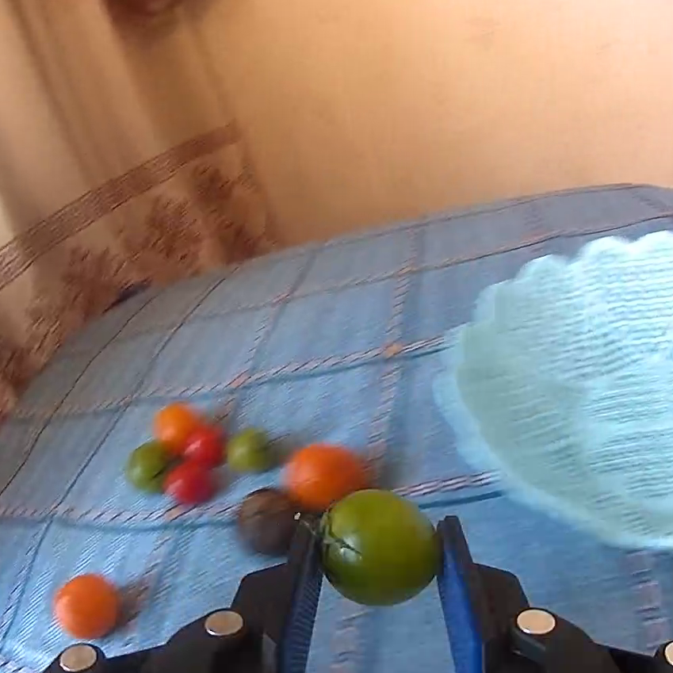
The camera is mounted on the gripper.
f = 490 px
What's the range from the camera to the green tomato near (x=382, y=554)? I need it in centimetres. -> about 10.6 centimetres
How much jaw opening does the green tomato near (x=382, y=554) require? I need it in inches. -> about 1.1 inches
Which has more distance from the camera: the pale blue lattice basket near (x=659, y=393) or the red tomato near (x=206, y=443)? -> the red tomato
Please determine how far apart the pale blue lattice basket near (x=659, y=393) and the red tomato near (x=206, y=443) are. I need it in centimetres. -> about 27.3 centimetres
